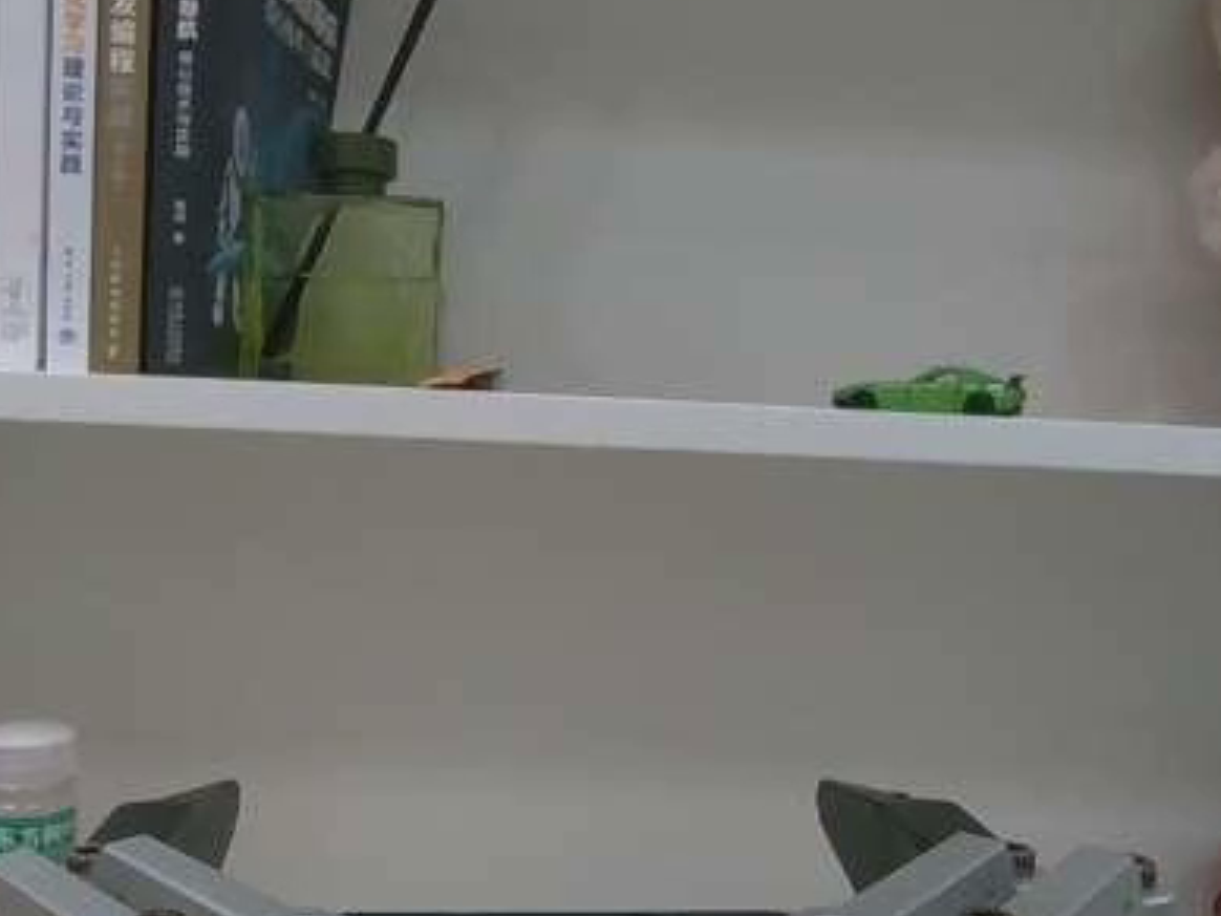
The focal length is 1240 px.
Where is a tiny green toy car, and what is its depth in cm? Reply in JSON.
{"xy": [929, 388], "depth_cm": 54.4}
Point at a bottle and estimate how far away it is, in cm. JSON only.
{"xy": [26, 791], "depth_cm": 48.2}
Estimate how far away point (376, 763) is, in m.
0.70
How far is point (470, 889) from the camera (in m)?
0.65
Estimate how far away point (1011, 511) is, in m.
0.71
